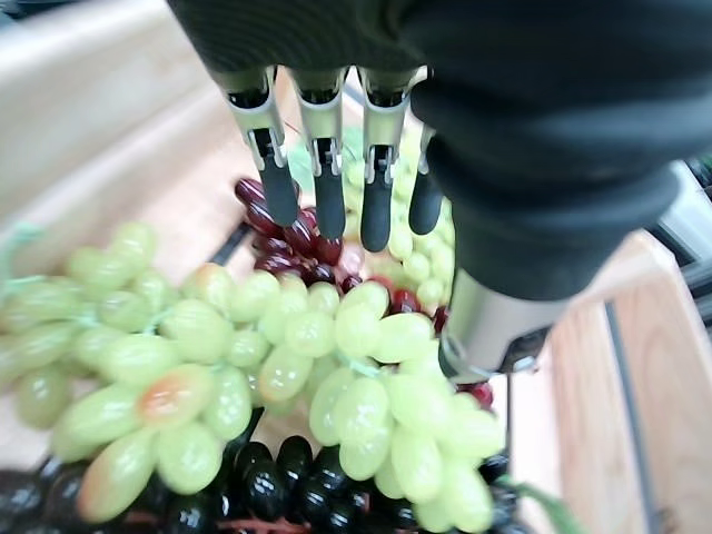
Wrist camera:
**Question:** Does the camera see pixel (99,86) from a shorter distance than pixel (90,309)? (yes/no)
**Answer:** yes

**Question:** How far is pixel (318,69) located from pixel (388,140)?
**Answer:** 6.4 centimeters

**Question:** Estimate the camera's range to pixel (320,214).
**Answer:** 16.4 centimeters

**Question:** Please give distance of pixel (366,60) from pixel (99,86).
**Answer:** 13.4 centimeters

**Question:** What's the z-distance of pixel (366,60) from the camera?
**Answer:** 7.1 centimeters

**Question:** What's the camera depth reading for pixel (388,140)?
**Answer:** 13.6 centimeters

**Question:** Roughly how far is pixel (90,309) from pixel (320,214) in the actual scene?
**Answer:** 11.8 centimeters

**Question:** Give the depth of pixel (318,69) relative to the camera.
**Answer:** 7.6 centimeters

